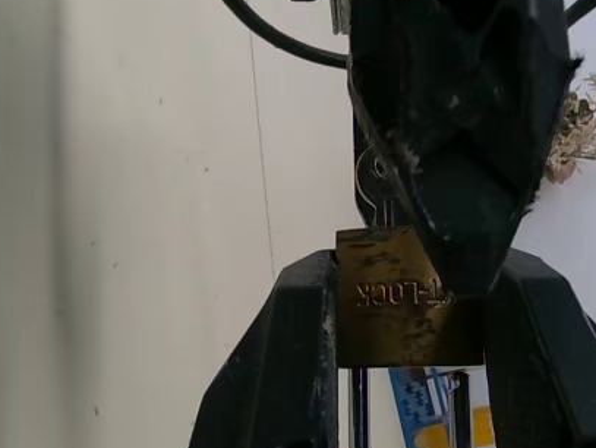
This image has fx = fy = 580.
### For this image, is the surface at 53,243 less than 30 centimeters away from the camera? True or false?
True

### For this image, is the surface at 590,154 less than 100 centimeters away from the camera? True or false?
True

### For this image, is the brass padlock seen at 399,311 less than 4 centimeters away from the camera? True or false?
False

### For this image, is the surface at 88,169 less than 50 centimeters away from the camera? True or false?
True

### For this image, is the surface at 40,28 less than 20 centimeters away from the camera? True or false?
False

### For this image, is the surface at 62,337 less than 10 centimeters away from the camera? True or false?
False

